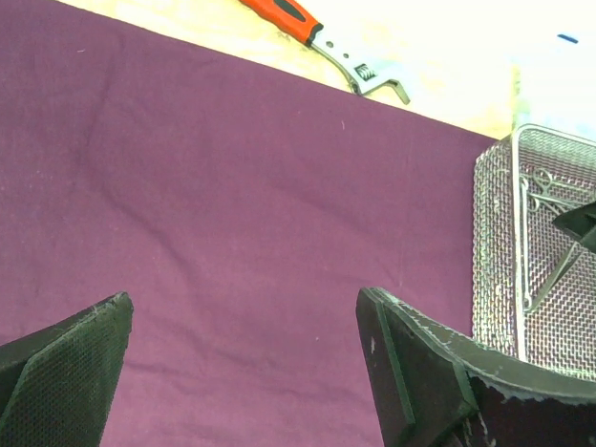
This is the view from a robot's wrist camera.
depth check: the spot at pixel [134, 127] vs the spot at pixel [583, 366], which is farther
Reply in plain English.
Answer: The spot at pixel [583, 366] is deeper.
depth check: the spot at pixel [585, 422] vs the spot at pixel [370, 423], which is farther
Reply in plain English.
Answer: The spot at pixel [370, 423] is deeper.
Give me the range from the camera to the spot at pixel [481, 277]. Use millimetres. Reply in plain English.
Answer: The spot at pixel [481, 277] sits about 415mm away.
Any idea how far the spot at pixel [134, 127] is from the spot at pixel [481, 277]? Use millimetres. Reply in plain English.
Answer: Roughly 361mm in a straight line.
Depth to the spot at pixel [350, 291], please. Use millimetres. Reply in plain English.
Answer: Its depth is about 387mm.
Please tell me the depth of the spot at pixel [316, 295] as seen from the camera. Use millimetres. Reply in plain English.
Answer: I'd say 376mm.
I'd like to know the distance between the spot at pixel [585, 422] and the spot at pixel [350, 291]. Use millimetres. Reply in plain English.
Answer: My estimate is 339mm.
